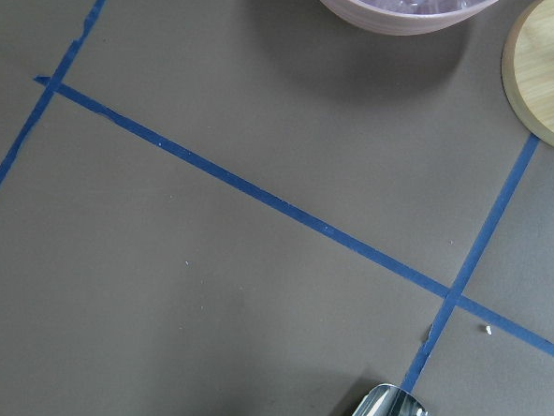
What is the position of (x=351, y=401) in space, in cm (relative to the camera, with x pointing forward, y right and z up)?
(36.5, 6.3, -16.3)

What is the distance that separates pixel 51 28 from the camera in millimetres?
393

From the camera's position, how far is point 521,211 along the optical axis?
0.373 meters

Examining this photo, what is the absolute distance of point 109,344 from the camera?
372 millimetres

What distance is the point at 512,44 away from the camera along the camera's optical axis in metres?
0.373

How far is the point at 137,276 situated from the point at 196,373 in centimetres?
9.7

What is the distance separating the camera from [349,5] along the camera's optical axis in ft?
0.984

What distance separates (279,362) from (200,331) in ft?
0.236

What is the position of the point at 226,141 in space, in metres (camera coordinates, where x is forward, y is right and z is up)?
(0.382, -0.044, 0.058)

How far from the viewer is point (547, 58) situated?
36.9cm

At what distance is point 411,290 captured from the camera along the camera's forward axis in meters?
0.370

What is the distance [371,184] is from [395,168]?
25 mm

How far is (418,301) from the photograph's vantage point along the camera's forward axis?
369mm

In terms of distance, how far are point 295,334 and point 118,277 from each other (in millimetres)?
160

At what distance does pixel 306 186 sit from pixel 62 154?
21.9cm

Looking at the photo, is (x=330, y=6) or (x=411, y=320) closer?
(x=330, y=6)

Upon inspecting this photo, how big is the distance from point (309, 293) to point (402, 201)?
0.113m

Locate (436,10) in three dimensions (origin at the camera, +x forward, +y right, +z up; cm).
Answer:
(33.3, 12.3, 15.2)

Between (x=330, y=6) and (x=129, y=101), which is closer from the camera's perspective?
(x=330, y=6)

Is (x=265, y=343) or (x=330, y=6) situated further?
(x=265, y=343)

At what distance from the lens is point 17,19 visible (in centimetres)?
39.4
